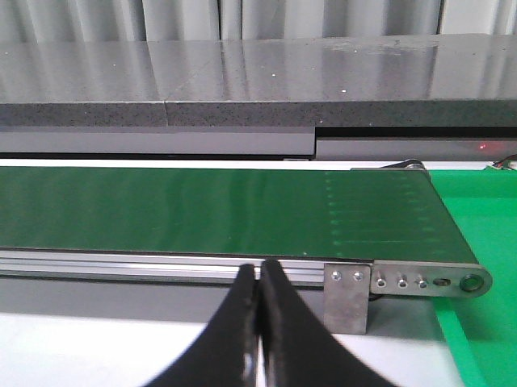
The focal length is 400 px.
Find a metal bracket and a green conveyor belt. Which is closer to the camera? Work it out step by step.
Metal bracket: pixel (345, 280), depth: about 29.4 cm
Green conveyor belt: pixel (480, 197), depth: about 48.6 cm
Compare the depths: 29.4 < 48.6
Closer to the camera: metal bracket
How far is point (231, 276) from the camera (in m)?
0.306
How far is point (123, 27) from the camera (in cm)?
119.4
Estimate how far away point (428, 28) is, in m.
1.106
